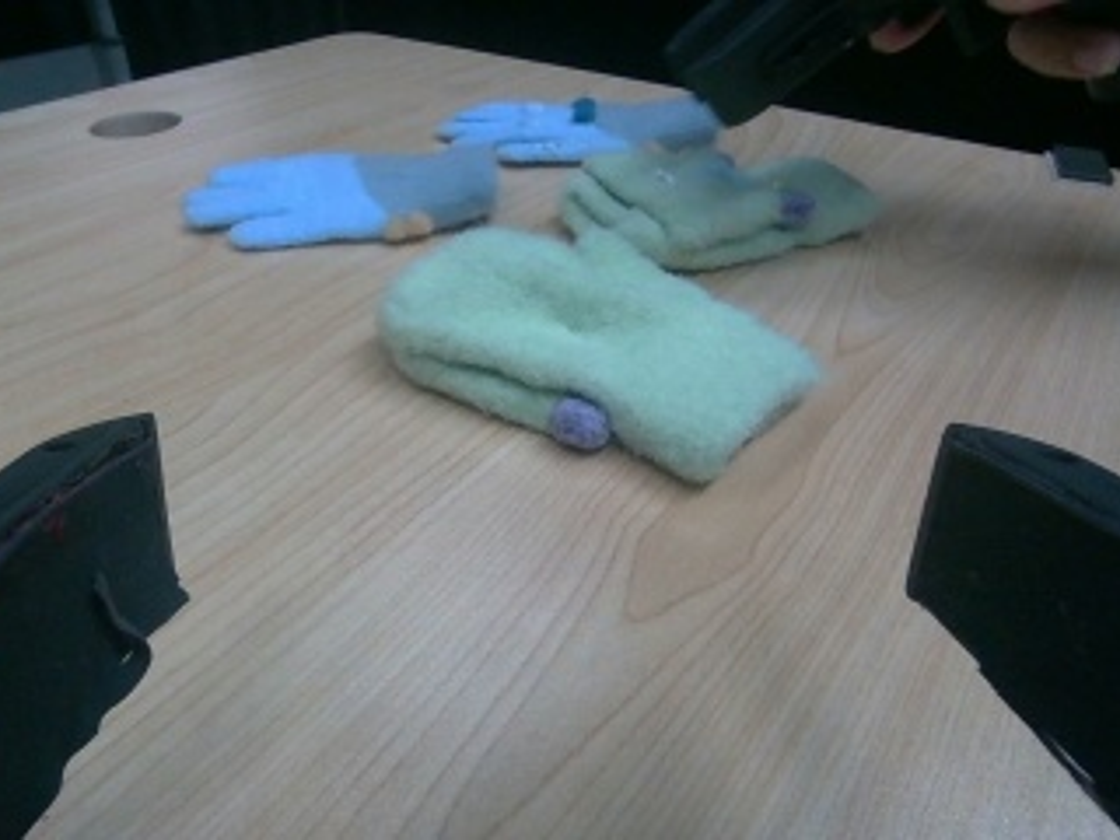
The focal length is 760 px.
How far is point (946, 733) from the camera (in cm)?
13.5
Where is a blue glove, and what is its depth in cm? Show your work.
Pixel: (327, 197)
Opposite edges: (183, 207), (494, 189)
Apparent size = √((494 - 183)² + (207 - 189)²) = 312 px
True size ≈ 12.8 cm
Distance = focal length × true size / apparent size = 760 × 12.8 / 312 = 31.2 cm
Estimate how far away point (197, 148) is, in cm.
39.2
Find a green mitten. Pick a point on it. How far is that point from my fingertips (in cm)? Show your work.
Where the fingertips would meet: at (537, 464), depth ≈ 11.2 cm
Green mitten: at (526, 320), depth ≈ 20.9 cm
Ahead = object depth - fingertip depth = 20.9 - 11.2 = 9.7 cm
Right of the fingertips ≈ 0.6 cm
Down from the fingertips ≈ -3.4 cm
Total distance = √(ahead² + right² + down²) = √(9.7² + 0.6² + (-3.4)²) = 10.3 cm
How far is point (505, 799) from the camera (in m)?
0.126
